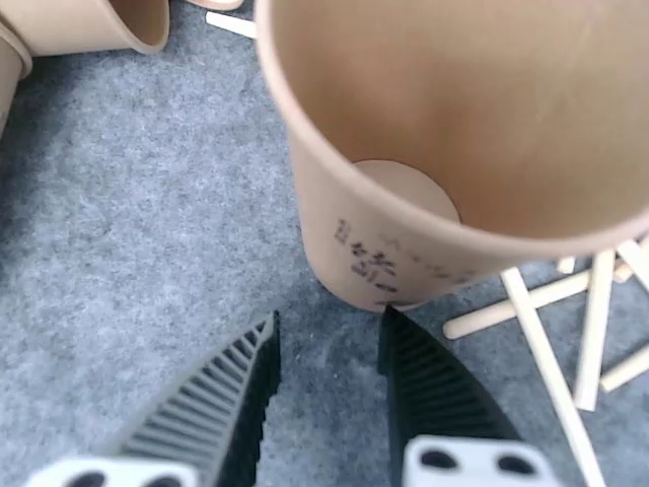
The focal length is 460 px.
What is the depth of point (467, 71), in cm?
10.2
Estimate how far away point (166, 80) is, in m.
0.155
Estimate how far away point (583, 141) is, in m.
0.082
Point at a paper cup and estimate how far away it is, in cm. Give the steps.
Position in the image: (57, 27)
Opposite edges: (11, 28), (168, 28)
Span in the image = 168 - 11 = 157 px
Actual span: about 4.6 cm
Distance from the camera = focal length * actual span / span in the image = 460 * 4.6 / 157 = 13.5 cm
